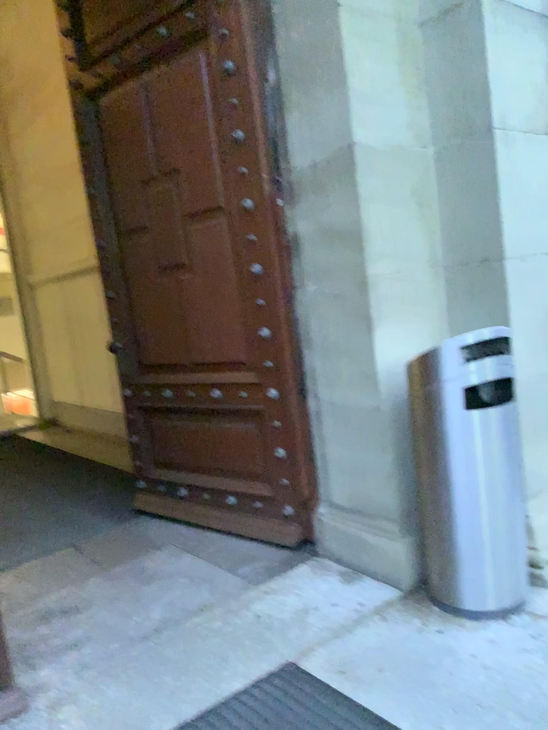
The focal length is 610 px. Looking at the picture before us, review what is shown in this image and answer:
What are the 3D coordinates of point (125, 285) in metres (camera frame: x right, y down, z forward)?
(-0.89, -0.43, 3.66)

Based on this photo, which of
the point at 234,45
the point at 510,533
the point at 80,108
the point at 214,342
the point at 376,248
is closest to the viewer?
the point at 510,533

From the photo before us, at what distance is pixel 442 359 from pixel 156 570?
1748mm

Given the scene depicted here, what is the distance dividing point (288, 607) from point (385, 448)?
74cm

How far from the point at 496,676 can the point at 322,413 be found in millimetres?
1251

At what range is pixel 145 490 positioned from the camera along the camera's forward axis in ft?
12.4

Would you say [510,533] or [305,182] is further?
[305,182]

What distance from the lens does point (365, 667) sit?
6.57ft

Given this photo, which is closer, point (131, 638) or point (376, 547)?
point (131, 638)

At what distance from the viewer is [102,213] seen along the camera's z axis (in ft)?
12.0

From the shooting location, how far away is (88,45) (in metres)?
3.52

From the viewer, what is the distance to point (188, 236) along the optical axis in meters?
3.21

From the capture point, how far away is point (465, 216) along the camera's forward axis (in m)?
2.54

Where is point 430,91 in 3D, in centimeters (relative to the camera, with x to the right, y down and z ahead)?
(66, -112, 255)

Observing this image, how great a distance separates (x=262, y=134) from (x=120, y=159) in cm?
110

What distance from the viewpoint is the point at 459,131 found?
2.50m

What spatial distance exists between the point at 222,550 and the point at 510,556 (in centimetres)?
146

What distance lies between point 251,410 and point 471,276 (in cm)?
126

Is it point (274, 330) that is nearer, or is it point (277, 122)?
point (277, 122)

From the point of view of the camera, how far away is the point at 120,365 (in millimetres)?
3832

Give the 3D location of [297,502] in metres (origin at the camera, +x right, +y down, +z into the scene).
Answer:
(0.12, 0.71, 2.99)

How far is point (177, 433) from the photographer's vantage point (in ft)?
11.7

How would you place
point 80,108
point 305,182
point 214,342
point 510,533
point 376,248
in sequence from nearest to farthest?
1. point 510,533
2. point 376,248
3. point 305,182
4. point 214,342
5. point 80,108
